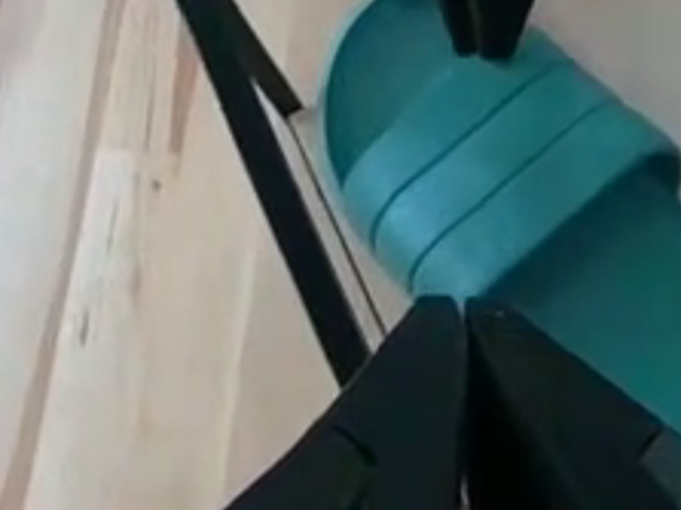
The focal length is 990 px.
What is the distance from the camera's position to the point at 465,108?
0.333 meters

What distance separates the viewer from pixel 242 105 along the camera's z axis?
0.275m

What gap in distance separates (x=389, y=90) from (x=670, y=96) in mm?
120

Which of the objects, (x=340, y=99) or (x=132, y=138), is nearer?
(x=340, y=99)

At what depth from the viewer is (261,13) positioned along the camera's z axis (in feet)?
1.574

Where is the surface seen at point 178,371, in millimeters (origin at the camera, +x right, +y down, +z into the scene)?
(-71, 50, 445)

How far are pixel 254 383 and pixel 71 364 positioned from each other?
8.6cm

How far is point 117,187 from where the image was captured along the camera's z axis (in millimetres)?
472

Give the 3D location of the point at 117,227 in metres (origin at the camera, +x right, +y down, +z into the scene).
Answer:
(-0.103, -0.014, 0.467)

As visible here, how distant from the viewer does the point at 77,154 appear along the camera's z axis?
0.481 meters

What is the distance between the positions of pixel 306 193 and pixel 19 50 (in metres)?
0.291

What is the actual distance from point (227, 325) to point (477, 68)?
0.569ft

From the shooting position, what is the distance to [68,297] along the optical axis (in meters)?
0.463

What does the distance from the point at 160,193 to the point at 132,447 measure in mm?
115

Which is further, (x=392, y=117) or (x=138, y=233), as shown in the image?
(x=138, y=233)

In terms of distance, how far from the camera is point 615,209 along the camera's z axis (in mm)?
334

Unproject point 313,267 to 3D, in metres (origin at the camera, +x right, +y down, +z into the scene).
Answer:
(-0.007, 0.003, 0.258)

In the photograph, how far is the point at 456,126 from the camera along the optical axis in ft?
1.088

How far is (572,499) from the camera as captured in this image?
0.067 metres

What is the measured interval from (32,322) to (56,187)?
6.5 centimetres
